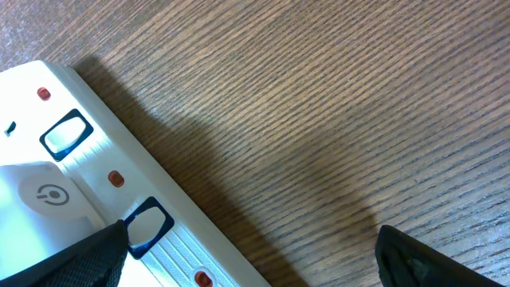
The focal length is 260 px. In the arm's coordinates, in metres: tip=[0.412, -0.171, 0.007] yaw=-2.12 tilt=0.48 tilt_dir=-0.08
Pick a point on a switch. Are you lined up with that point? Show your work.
Switch: pixel (62, 136)
Going straight down, the gripper lands at: (261, 223)
Error right in the image: about -0.086 m
Error up in the image: about 0.037 m
Image right, in the arm's axes = (cos(yaw), sin(yaw)) = (cos(-2.12), sin(-2.12)) = (-0.522, -0.853)
Image up, in the arm's axes = (-sin(yaw), cos(yaw)) = (0.853, -0.522)
Move = error right * image right + error up * image up = -0.086 * (-0.522, -0.853) + 0.037 * (0.853, -0.522) = (0.076, 0.054) m
Target = tip + move = (0.412, -0.171) + (0.076, 0.054) = (0.488, -0.117) m
Length of the move = sqrt(0.076^2 + 0.054^2) = 0.093 m
Lined up (within 0.02 m)? 0.093 >= 0.02, so no
